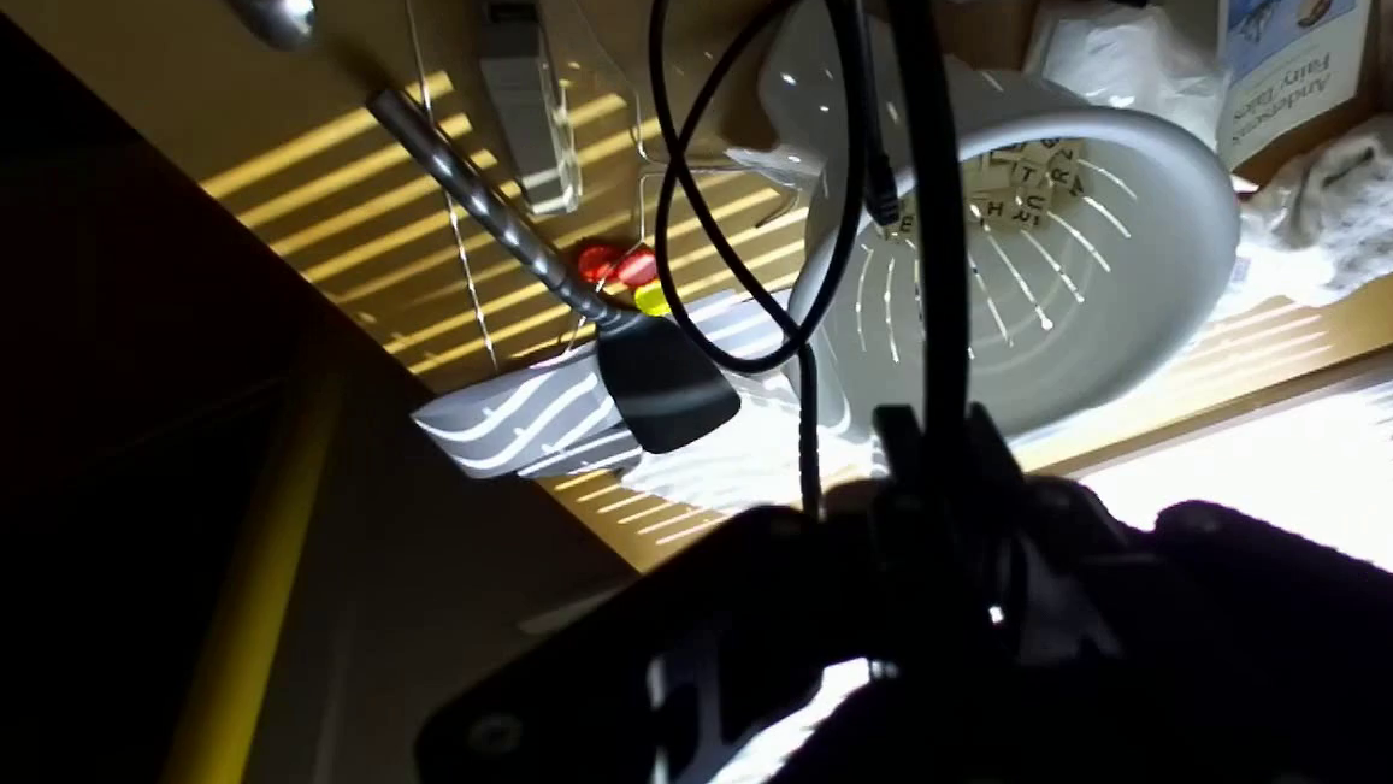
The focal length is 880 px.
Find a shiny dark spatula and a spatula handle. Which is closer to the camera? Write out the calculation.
Shiny dark spatula: at (677, 400), depth ≈ 68.8 cm
Spatula handle: at (425, 141), depth ≈ 51.4 cm
Depths: 51.4 < 68.8
Closer: spatula handle
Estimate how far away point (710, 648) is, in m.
0.101
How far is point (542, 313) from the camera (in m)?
0.652
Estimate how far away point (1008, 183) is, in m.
0.595
